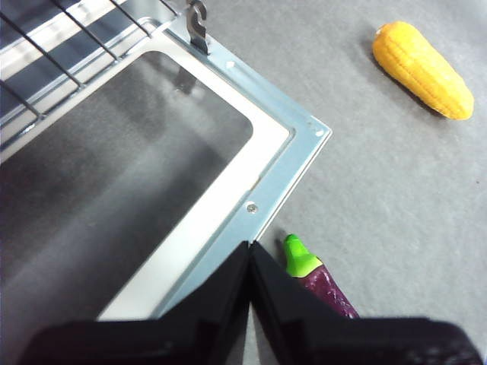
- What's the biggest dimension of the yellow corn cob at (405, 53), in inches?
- approx. 5.4 inches
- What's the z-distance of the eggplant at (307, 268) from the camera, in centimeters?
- approx. 25.5 centimeters
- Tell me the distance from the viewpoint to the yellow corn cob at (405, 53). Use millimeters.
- approx. 350 millimeters
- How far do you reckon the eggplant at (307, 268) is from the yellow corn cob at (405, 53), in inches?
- approx. 9.6 inches
